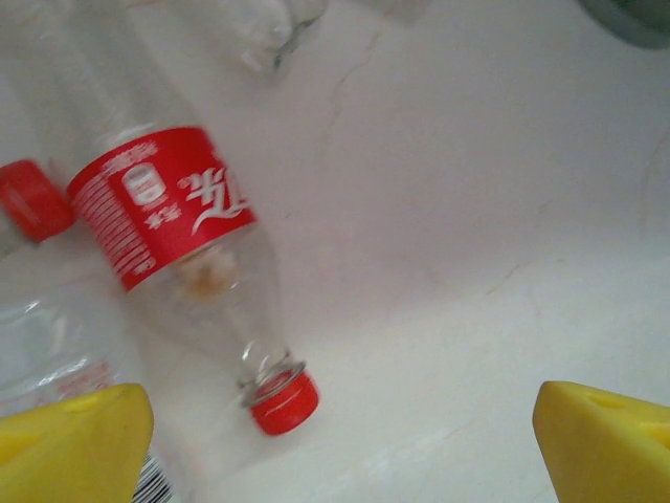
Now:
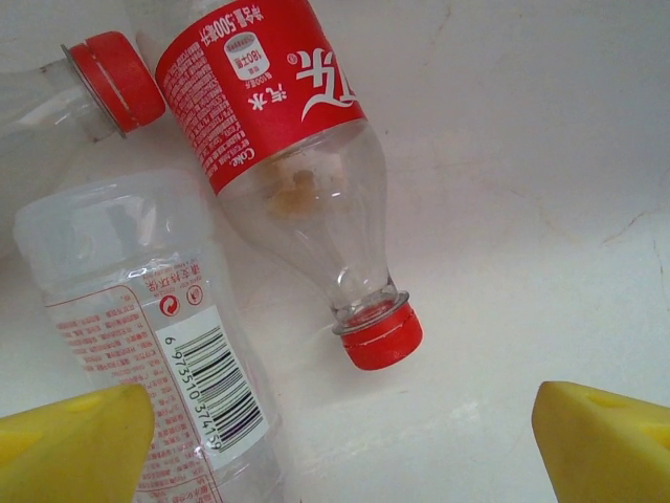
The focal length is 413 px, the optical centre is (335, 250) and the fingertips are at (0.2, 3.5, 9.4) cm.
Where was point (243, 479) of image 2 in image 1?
out of view
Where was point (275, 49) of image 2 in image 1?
[168, 176]
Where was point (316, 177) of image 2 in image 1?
[213, 274]
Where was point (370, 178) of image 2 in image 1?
[262, 269]
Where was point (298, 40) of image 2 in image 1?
[190, 165]
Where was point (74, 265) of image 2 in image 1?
out of view
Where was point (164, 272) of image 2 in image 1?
[72, 376]
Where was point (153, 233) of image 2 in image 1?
[62, 342]
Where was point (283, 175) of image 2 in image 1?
[183, 276]
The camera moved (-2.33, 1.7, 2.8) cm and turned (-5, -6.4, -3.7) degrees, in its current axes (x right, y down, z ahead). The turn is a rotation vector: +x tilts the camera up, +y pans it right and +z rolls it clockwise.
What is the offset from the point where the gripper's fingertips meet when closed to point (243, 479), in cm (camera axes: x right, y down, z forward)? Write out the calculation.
Match in image 1: out of view, so can't triangulate
Depth ≈ 12.6 cm
Right of the camera = (x − centre x) × depth / focal length = (243 − 335) × 12.6 / 413 = -2.8 cm
Down from the camera = (y − centre y) × depth / focal length = (479 − 250) × 12.6 / 413 = 7.0 cm
Offset = (right, down, depth) − fingertips = (-2.8, 7.0, 12.6) − (0.2, 3.5, 9.4) = (-3.0, 3.5, 3.2) cm
Between the fingers? no
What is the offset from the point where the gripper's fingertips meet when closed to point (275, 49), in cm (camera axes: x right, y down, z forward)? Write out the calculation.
Match in image 1: (168, 176)
Lens distortion: small
Corrected for the turn = (168, 176) rotated by (5, 6.4, 3.7) degrees = (223, 133)
Parallax in y = 133 − 49 = 84 px
Pixels from centre = 133 − 250 = -117 px
Depth = (focal length × move down − pixels from centre × move ahead) / parallax = (413 × 1.7 − (-117) × 2.8) / 84 = (702.1 − (-327.6)) / 84 = 1029.7 / 84 = 12.3 cm
Right of the camera = (x − centre x) × depth / focal length = (275 − 335) × 12.3 / 413 = -1.8 cm
Down from the camera = (y − centre y) × depth / focal length = (49 − 250) × 12.3 / 413 = -6.0 cm
Offset = (right, down, depth) − fingertips = (-1.8, -6.0, 12.3) − (0.2, 3.5, 9.4) = (-2.0, -9.5, 2.9) cm
Between the fingers? no
